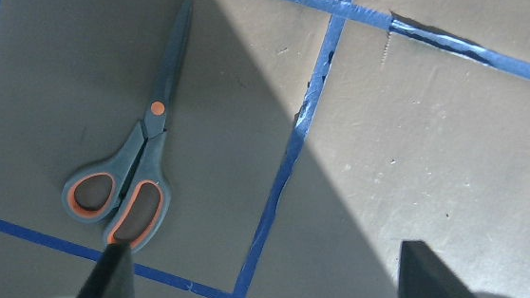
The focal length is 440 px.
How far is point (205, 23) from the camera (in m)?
0.310
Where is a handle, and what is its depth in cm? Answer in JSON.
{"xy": [141, 214], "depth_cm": 34.1}
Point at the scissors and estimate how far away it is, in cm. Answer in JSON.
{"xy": [123, 188], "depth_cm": 33.5}
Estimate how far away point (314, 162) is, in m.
0.326
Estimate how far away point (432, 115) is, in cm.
31.3
